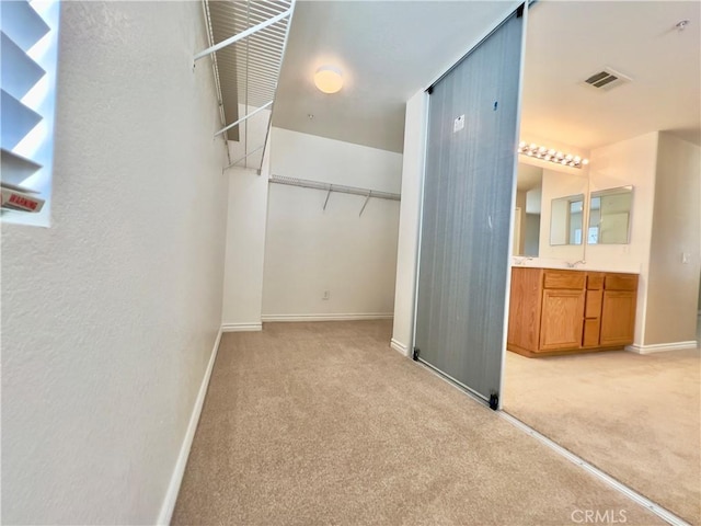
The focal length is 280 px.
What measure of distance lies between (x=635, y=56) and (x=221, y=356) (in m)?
3.76

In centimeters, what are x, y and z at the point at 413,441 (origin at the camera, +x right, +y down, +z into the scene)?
(30, 85, 132)

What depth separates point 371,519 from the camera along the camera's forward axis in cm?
92

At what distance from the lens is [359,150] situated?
3797 millimetres

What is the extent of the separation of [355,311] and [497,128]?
2790 millimetres

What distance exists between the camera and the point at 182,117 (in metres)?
0.88

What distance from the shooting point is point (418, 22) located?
1757 mm

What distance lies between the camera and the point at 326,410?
154 centimetres

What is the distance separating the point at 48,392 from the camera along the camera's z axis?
1.11 ft

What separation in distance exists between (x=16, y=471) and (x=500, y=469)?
1472 mm

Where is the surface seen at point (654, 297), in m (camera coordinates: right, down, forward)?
(3.43, 0.39, 3.11)

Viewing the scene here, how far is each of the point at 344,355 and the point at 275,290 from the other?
58.0 inches

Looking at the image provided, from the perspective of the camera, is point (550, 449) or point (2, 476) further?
point (550, 449)

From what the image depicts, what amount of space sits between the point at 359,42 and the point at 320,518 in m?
2.62

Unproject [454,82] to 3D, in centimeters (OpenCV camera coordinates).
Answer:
(80, -139, 213)

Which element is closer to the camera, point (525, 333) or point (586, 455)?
point (586, 455)

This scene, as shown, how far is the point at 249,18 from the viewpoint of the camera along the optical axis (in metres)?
1.12

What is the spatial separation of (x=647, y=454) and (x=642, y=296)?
8.63ft

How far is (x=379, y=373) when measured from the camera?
2086 millimetres

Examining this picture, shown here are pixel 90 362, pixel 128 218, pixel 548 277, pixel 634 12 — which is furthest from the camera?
pixel 548 277

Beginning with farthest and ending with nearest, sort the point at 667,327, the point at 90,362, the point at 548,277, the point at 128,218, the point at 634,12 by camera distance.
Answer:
the point at 667,327 > the point at 548,277 > the point at 634,12 > the point at 128,218 > the point at 90,362

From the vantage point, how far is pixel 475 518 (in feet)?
3.09

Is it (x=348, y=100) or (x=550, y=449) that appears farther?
(x=348, y=100)
